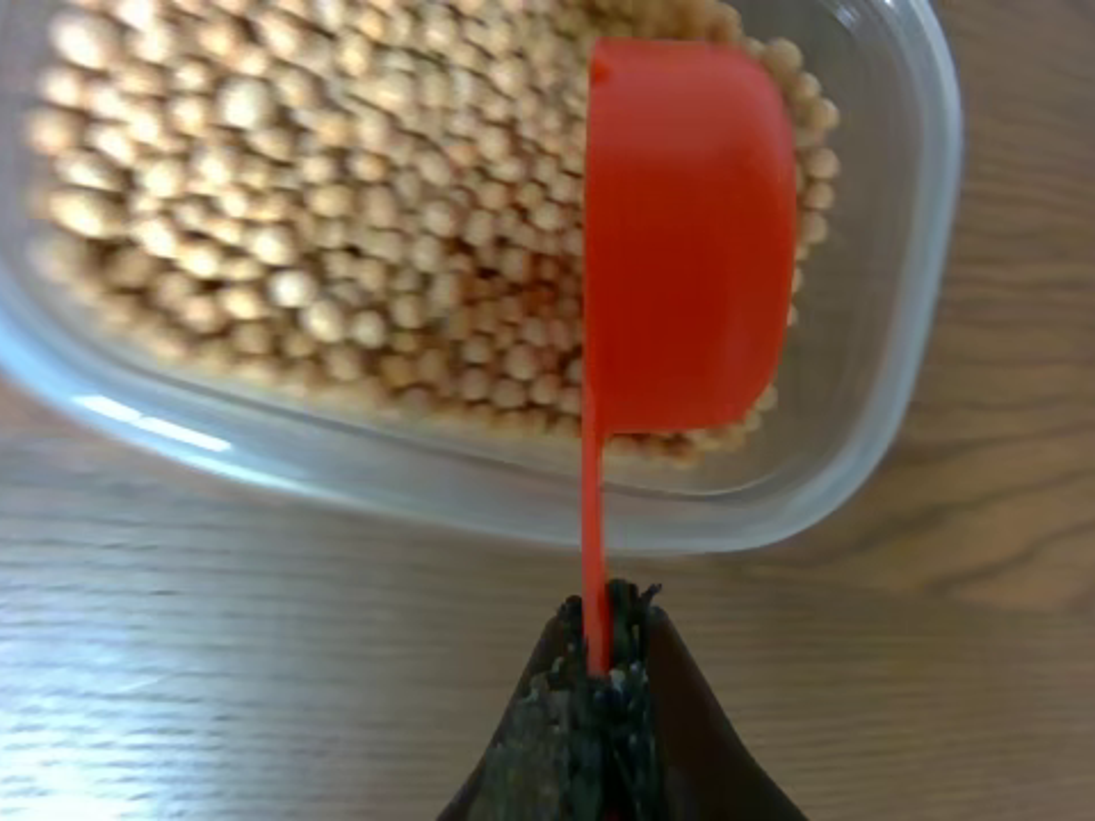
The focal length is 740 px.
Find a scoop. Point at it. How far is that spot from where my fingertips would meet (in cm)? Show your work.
Where the fingertips would meet: pixel (586, 678), depth ≈ 9.5 cm
Scoop: pixel (690, 137), depth ≈ 10.3 cm
Ahead = object depth − fingertip depth = 10.3 − 9.5 = 0.8 cm
Right of the fingertips ≈ 1.4 cm
Down from the fingertips ≈ -7.2 cm
Distance = √(ahead² + right² + down²) = √(0.8² + 1.4² + (-7.2)²) = 7.4 cm
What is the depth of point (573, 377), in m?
0.154
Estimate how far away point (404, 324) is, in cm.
13.6
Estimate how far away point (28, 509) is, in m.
0.157
